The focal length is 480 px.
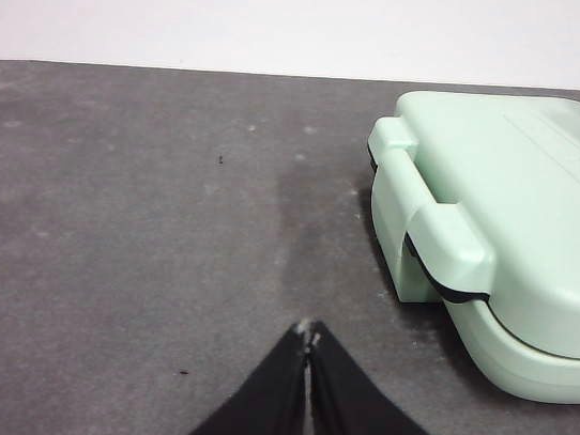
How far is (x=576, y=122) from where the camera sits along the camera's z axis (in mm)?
343

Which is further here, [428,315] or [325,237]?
[325,237]

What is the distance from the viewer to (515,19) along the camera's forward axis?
0.660 m

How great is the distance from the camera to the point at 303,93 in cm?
62.2

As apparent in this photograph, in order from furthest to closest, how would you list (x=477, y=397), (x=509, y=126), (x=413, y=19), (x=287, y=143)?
(x=413, y=19), (x=287, y=143), (x=509, y=126), (x=477, y=397)

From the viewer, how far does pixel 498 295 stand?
21.1 centimetres

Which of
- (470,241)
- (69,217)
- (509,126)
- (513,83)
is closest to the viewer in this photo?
(470,241)

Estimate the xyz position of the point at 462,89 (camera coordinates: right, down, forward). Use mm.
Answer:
(246, -183, 688)

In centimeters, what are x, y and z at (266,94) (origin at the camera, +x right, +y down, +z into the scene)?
(-2.8, -15.4, 60.9)

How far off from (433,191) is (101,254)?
0.215 m

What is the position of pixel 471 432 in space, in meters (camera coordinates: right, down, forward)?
(0.086, 0.102, 0.228)

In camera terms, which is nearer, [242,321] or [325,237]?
[242,321]

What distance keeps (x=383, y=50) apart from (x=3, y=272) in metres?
0.547

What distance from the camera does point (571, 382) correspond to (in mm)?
203

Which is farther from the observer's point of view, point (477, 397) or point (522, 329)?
point (477, 397)

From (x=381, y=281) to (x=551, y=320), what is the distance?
134 millimetres

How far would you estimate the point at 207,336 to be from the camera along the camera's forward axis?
26.8cm

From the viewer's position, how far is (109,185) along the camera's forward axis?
0.396 m

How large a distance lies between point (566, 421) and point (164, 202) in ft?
0.977

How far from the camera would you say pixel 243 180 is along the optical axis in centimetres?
42.0

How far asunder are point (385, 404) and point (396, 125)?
28.5cm

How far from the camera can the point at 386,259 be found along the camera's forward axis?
0.316m

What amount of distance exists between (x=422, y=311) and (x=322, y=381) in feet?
0.721
